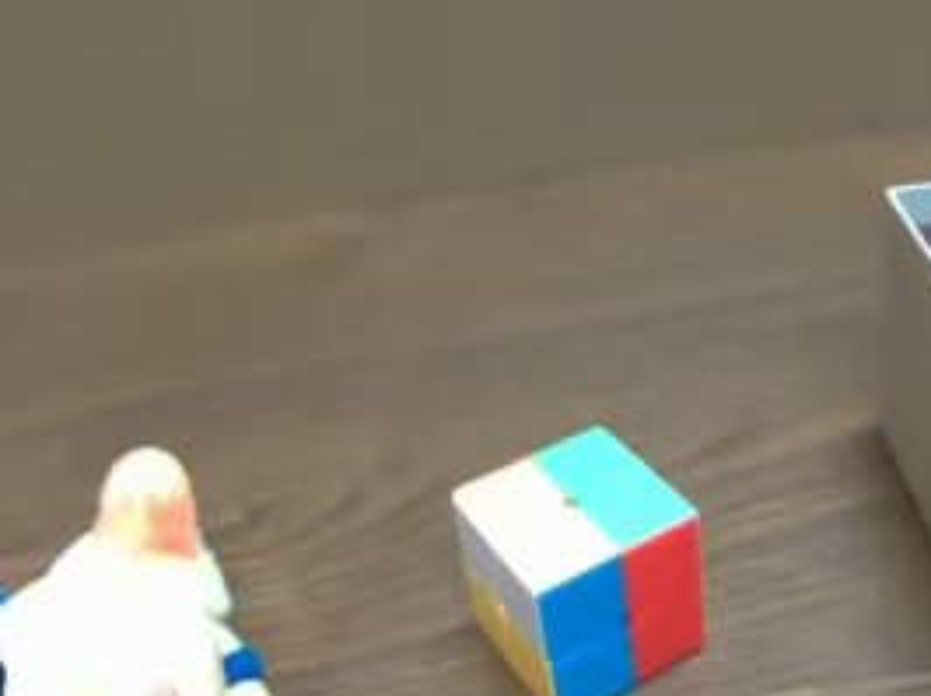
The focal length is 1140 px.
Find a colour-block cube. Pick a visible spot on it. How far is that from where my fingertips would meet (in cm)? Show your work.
Where the fingertips would meet: at (551, 688), depth: about 9.5 cm
Colour-block cube: at (579, 529), depth: about 29.1 cm
Forward = object depth - fingertip depth = 29.1 - 9.5 = 19.6 cm
Right of the fingertips: about 0.5 cm
Down from the fingertips: about 2.8 cm
Total distance = sqrt(forward^2 + right^2 + down^2) = sqrt(19.6^2 + 0.5^2 + 2.8^2) = 19.8 cm
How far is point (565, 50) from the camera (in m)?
0.585
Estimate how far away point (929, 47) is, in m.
0.611
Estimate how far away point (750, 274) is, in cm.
49.4
